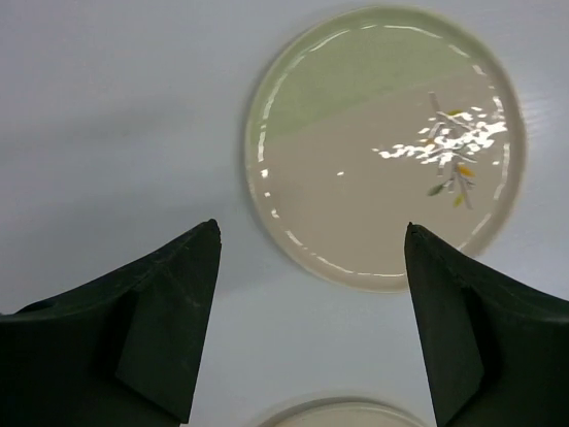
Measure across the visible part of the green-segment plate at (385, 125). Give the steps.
Physical size ≈ 21.3 cm
Opposite edges: (257, 208), (508, 84)
Apparent size = √((508 - 257)² + (208 - 84)²) = 280 px
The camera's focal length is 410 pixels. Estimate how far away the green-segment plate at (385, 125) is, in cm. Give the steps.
Distance = focal length × physical size / apparent size = 410 × 21.3 / 280 = 31.2 cm
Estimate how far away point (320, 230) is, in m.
0.303
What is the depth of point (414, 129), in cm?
30.4
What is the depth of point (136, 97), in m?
0.281
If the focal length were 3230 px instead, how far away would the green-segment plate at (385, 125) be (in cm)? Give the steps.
Distance = focal length × physical size / apparent size = 3230 × 21.3 / 280 = 245.7 cm
